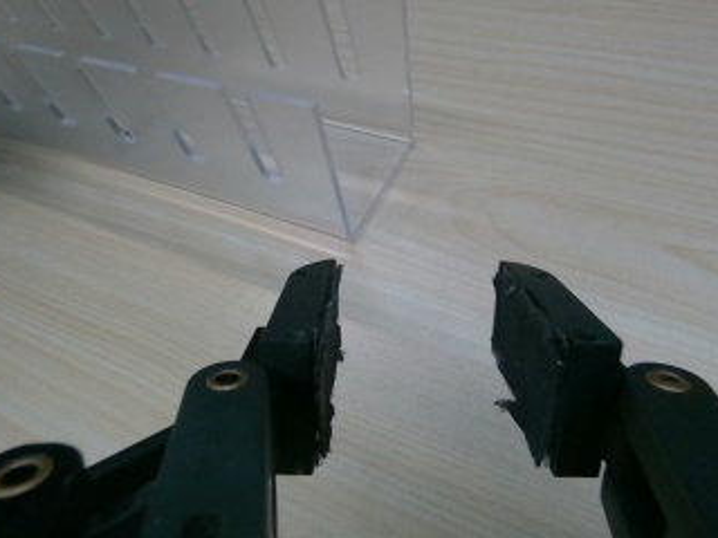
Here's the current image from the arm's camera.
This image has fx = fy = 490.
The distance between the lens and the spot at pixel (x=140, y=158) is 220 millimeters.
From the lens, the spot at pixel (x=629, y=321) is about 162 millimeters away.
The spot at pixel (x=321, y=79) sits deeper in the scene than the spot at pixel (x=436, y=297), by 41 millimeters.
Between the spot at pixel (x=321, y=79) and the spot at pixel (x=582, y=54), the distance is 139 millimeters.
